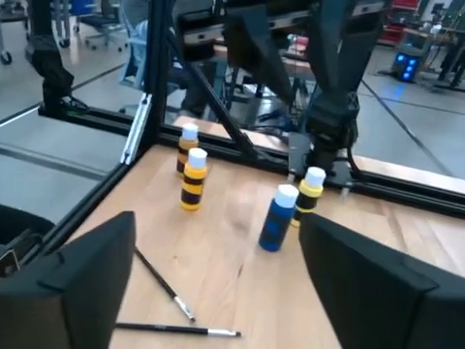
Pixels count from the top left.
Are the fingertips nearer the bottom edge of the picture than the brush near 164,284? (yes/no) No.
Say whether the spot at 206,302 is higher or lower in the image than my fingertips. Lower.
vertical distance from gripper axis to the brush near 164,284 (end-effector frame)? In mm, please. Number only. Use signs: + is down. 205
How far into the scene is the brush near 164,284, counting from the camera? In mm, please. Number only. 379
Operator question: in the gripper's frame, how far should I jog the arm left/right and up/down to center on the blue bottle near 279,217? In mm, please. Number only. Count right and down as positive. [108, 151]
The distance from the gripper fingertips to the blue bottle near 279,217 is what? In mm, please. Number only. 336
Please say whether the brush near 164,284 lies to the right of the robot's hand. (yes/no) No.
